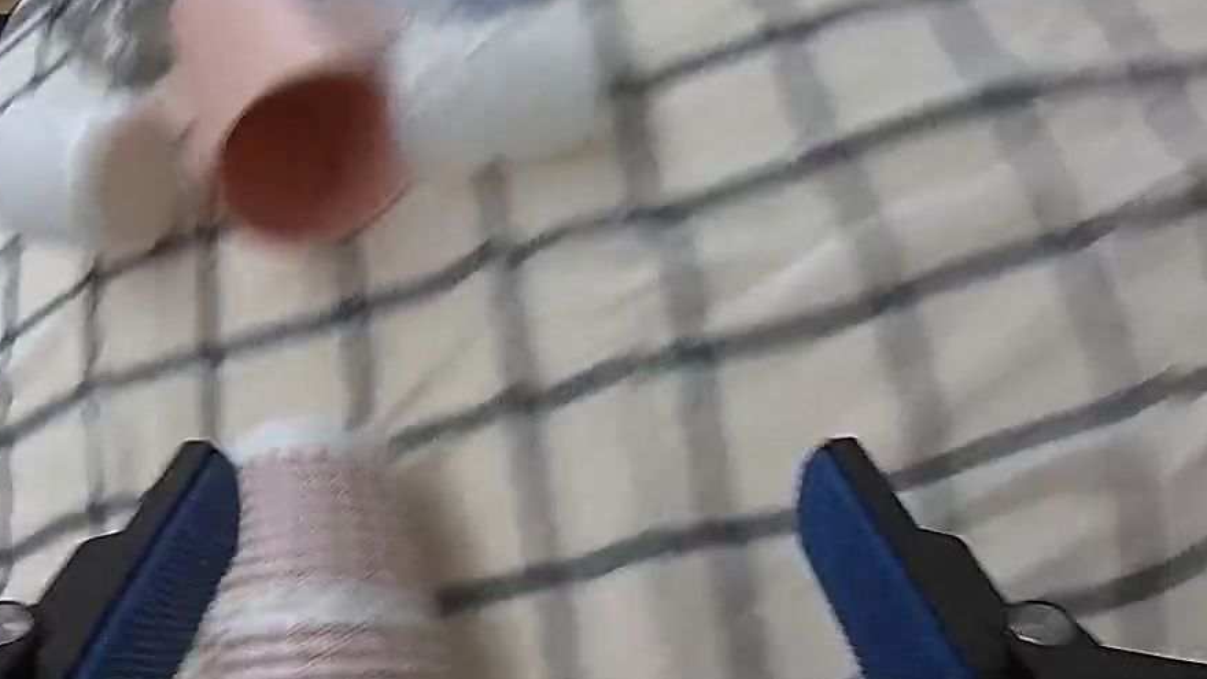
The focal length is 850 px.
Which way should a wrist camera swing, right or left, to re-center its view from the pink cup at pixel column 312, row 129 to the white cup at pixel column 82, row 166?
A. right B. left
B
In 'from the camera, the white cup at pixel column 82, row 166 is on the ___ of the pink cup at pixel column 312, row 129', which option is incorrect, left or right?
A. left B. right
B
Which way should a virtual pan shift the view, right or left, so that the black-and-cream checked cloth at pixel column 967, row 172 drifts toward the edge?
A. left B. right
A
